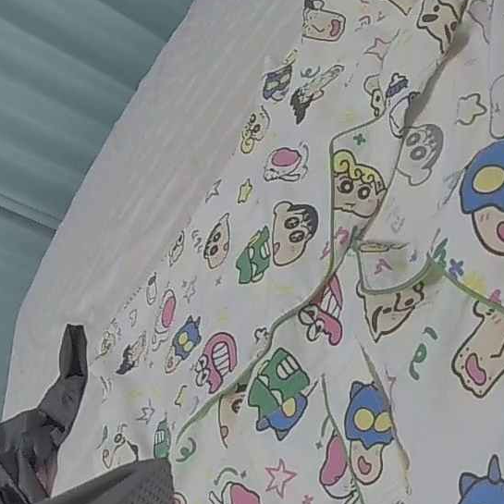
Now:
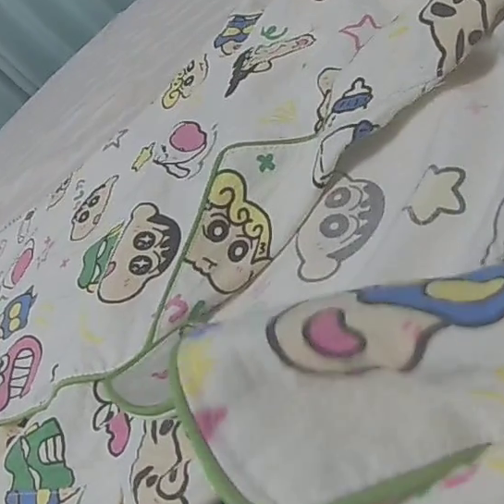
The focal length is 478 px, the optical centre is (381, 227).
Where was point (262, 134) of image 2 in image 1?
[344, 128]
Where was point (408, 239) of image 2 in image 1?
[464, 134]
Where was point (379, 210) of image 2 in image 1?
[439, 134]
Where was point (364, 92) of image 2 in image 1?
[402, 79]
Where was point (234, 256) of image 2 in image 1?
[363, 196]
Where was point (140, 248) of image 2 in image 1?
[291, 227]
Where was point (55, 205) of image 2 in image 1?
[178, 260]
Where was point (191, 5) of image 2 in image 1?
[201, 86]
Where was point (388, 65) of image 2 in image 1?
[410, 59]
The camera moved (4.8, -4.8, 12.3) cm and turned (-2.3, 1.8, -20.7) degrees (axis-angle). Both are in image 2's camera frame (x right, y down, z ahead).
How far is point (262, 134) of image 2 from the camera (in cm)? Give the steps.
In image 1: (344, 128)
Lens distortion: small
With the camera's turn undone = (344, 128) rotated by (2.3, -1.8, 20.7) degrees = (370, 99)
Shift in x = 370 − 262 = 108 px
Pixels from centre = 370 − 381 = -11 px
Depth = (focal length × move right − pixels from centre × move ahead) ÷ shift = (478 × 4.8 − (-11) × 12.3) ÷ 108 = (2294.4 − (-135.3)) ÷ 108 = 2429.7 ÷ 108 = 22.5 cm
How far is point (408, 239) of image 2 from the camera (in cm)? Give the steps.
In image 1: (464, 134)
Lens distortion: small
With the camera's turn undone = (464, 134) rotated by (2.3, -1.8, 20.7) degrees = (480, 148)
Shift in y = 148 − 239 = -91 px
Pixels from centre = 148 − 227 = -79 px
Depth = (focal length × move down − pixels from centre × move ahead) ÷ shift = (478 × (-4.8) − (-79) × 12.3) ÷ (-91) = (-2294.4 − (-971.7)) ÷ (-91) = -1322.7 ÷ (-91) = 14.5 cm
